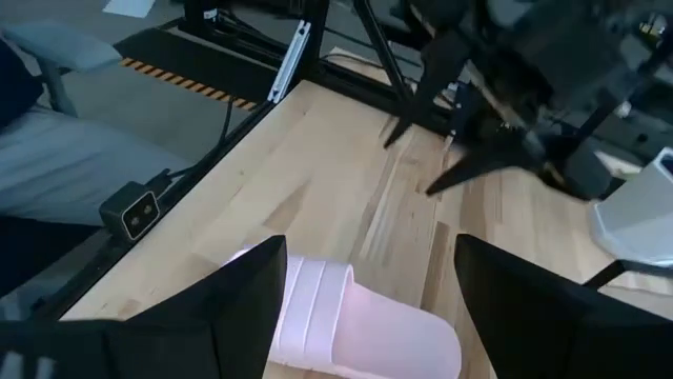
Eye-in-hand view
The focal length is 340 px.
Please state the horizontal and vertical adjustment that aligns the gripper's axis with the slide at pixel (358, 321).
It's 0.4 centimetres right and 18.4 centimetres down.
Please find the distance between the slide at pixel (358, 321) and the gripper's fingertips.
25.3 centimetres, roughly.
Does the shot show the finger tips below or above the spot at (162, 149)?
In the shot, the finger tips are below the spot at (162, 149).
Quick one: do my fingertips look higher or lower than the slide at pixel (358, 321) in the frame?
The fingertips are higher in the frame.
